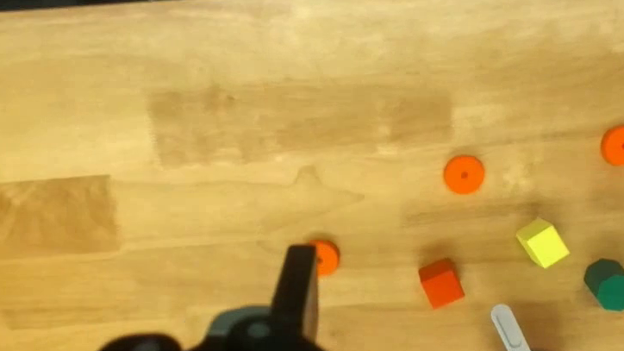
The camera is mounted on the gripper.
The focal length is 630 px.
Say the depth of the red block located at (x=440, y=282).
57.8 centimetres.

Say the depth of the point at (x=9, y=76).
57.5 centimetres.

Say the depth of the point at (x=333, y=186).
58.8 centimetres.

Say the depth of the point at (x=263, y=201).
59.6 centimetres.

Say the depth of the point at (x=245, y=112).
57.2 centimetres.

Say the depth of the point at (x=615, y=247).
59.1 centimetres.

